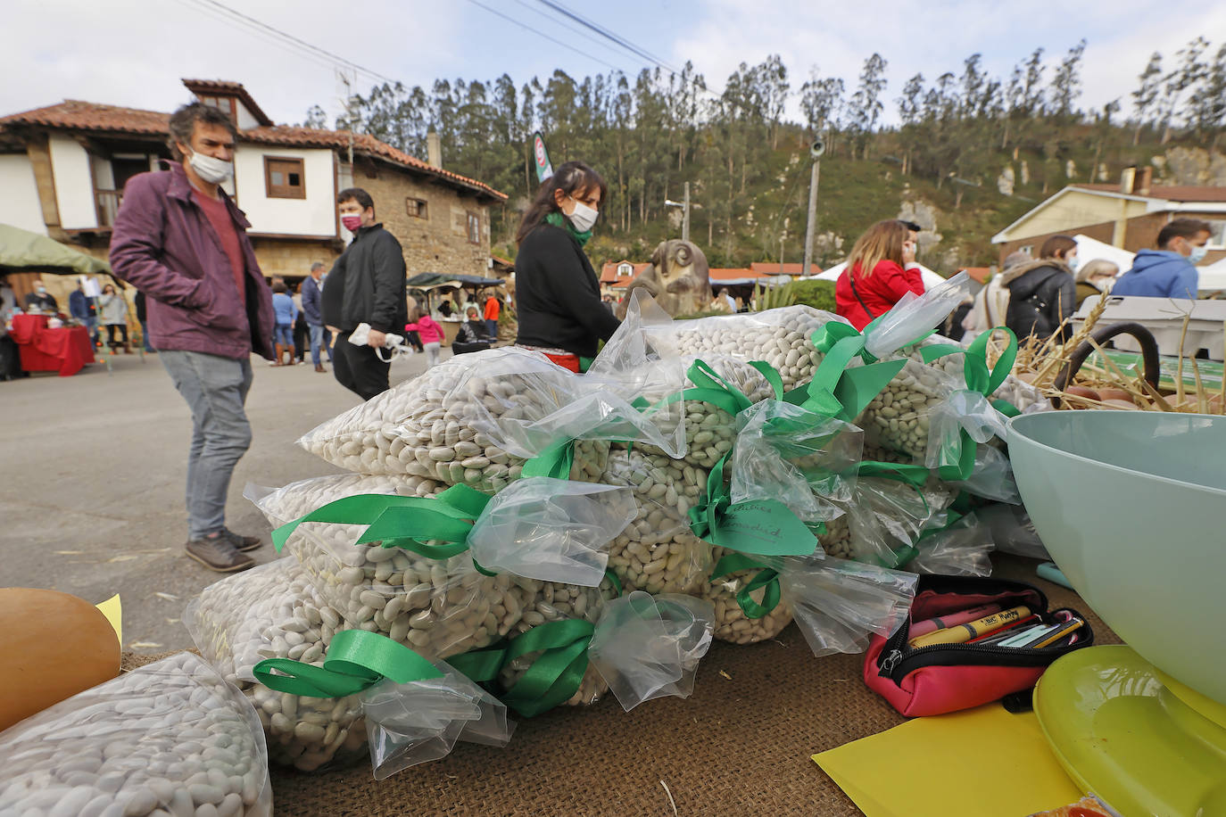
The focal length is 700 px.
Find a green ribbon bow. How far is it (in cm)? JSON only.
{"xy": [405, 519], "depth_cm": 41.0}
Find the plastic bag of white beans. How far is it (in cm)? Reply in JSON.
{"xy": [278, 632], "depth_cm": 46.5}
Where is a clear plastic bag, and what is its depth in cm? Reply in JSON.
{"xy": [458, 423], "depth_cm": 47.5}
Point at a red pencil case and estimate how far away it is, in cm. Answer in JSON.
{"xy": [963, 662], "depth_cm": 52.7}
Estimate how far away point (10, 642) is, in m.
0.420
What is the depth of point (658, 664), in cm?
51.7
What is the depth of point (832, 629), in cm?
57.0
